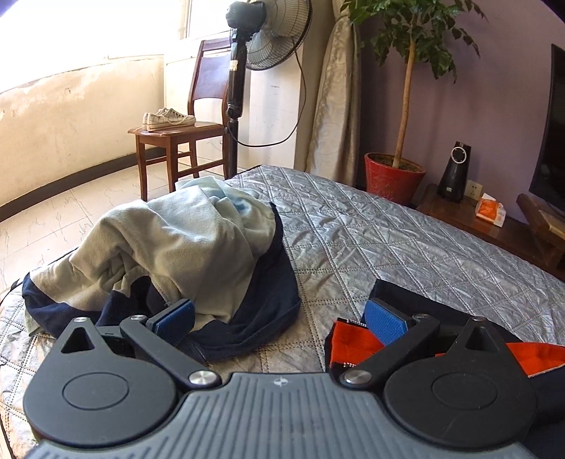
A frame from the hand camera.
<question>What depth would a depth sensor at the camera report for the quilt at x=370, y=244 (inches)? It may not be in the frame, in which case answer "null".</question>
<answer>13.1 in</answer>
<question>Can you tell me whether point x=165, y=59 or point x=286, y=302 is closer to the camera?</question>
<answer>point x=286, y=302</answer>
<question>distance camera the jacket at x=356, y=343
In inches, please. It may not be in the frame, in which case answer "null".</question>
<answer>7.0 in</answer>
